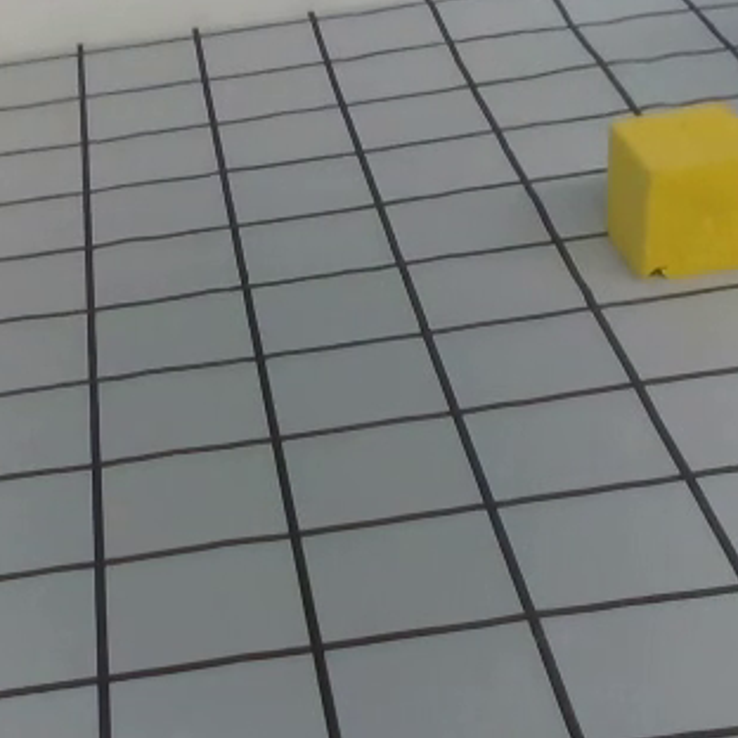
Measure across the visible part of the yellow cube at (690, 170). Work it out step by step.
Actual span: about 5.3 cm
Edges: (690, 107), (690, 273)
Span in the image = 273 - 107 = 166 px
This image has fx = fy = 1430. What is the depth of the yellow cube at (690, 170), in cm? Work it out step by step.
Distance from the camera = focal length * actual span / span in the image = 1430 * 5.3 / 166 = 45.7 cm
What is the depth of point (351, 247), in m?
0.48
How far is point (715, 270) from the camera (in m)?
0.45
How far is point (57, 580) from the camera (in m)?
0.36
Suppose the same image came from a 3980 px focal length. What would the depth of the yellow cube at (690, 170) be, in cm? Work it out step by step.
Distance from the camera = focal length * actual span / span in the image = 3980 * 5.3 / 166 = 127.1 cm
